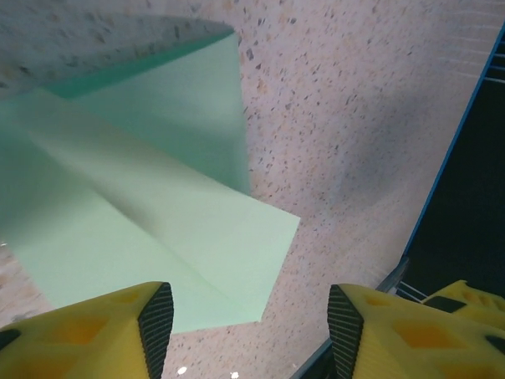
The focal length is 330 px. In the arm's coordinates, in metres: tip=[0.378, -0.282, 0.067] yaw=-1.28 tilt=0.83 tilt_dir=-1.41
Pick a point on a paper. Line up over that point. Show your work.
Paper: at (94, 238)
Spot straight below the gripper: (149, 217)
Offset right in the picture ≈ -0.020 m
Offset up in the picture ≈ 0.002 m
Picture right, in the arm's axes = (cos(yaw), sin(yaw)) = (cos(-1.28), sin(-1.28)) = (0.287, -0.958)
Picture up, in the arm's axes = (-sin(yaw), cos(yaw)) = (0.958, 0.287)
Move = offset right × picture right + offset up × picture up = -0.020 × (0.287, -0.958) + 0.002 × (0.958, 0.287) = (-0.004, 0.020) m
Target = tip + move = (0.378, -0.282) + (-0.004, 0.020) = (0.374, -0.262) m
Length of the move = √((-0.004)² + 0.020²) = 0.02040 m
Lined up before the move (within 0.02 m)? 0.02040 ≥ 0.02, so no
